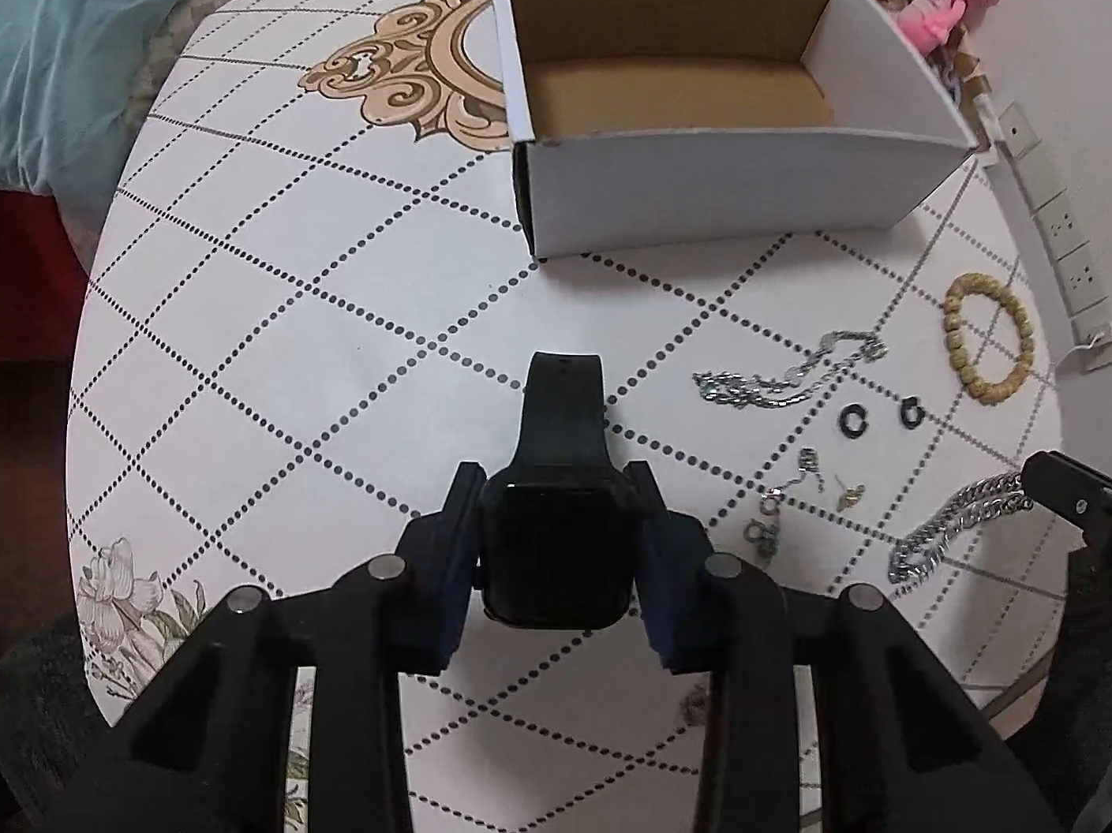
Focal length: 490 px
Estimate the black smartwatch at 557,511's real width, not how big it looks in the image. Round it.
roughly 0.03 m
